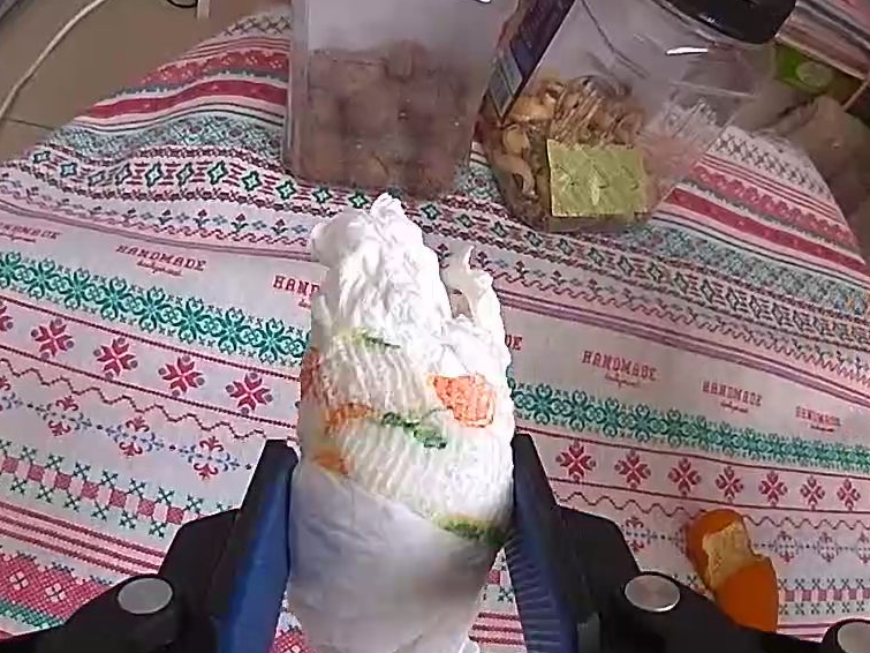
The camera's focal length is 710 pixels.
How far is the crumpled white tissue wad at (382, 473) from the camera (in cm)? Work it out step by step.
True size ~ 3.3 cm
Edges: (296, 468), (513, 482)
Apparent size = sqrt((513 - 296)**2 + (482 - 468)**2) = 217 px
Depth = focal length * true size / apparent size = 710 * 3.3 / 217 = 10.8 cm
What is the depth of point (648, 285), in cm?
35.4
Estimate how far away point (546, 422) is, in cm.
30.5
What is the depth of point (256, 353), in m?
0.286
